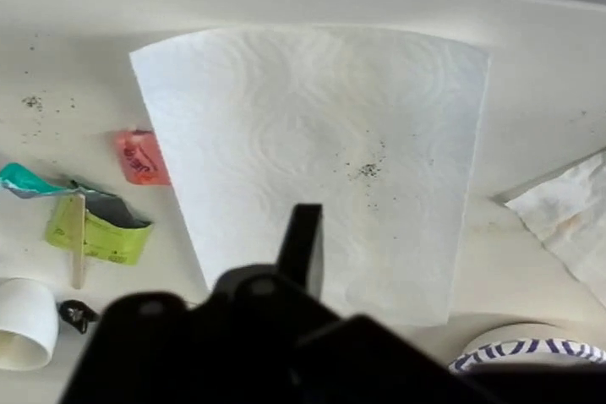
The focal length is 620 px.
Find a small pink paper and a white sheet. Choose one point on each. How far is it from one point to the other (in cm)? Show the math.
Small pink paper: at (141, 157), depth: about 35.5 cm
White sheet: at (307, 116), depth: about 34.3 cm
Gap in the image plane: about 9.9 cm
Depth gap = 35.5 - 34.3 = 1.2 cm
Distance = sqrt(gap in the image plane^2 + depth gap^2) = sqrt(9.9^2 + 1.2^2) = 10.0 cm
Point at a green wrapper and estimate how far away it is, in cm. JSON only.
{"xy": [104, 229], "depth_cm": 39.5}
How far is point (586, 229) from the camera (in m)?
0.414
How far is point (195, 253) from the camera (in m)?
0.436
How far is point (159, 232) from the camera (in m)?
0.418
